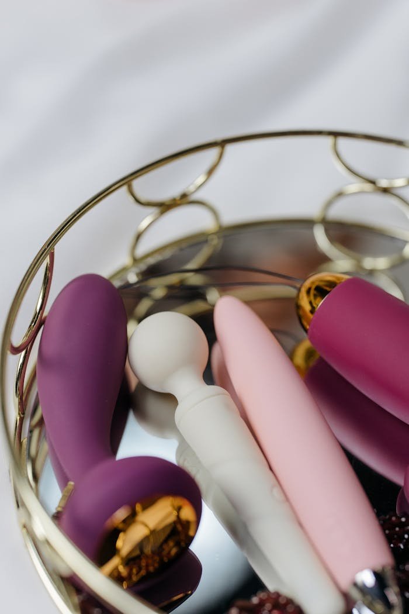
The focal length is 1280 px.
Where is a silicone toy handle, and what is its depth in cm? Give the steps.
Pixel: (300, 446)
Edge pixels: (222, 299), (364, 566)
Apparent size = √((364 - 222)² + (566 - 299)²) = 302 px
Actual size ≈ 11.1 cm
Distance from the camera = focal length · actual size / apparent size = 1280 · 11.1 / 302 = 47.0 cm
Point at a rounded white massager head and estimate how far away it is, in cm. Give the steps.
Pixel: (169, 353)
Edge pixels: (151, 316), (187, 393)
Apparent size = √((187 - 151)² + (393 - 316)²) = 85 px
Actual size ≈ 3.4 cm
Distance from the camera = focal length · actual size / apparent size = 1280 · 3.4 / 85 = 51.2 cm
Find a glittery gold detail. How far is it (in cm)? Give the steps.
Pixel: (315, 294)
Edge pixels: (298, 317), (332, 272)
Apparent size = √((332 - 298)² + (317 - 272)²) = 56 px
Actual size ≈ 2.3 cm
Distance from the camera = focal length · actual size / apparent size = 1280 · 2.3 / 56 = 52.6 cm
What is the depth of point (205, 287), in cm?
57.8
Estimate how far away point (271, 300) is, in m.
0.568
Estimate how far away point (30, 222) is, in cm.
66.6
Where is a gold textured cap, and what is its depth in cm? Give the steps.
Pixel: (146, 538)
Edge pixels: (102, 572), (190, 504)
Apparent size = √((190 - 102)² + (572 - 504)²) = 111 px
Actual size ≈ 3.8 cm
Distance from the camera = focal length · actual size / apparent size = 1280 · 3.8 / 111 = 43.8 cm
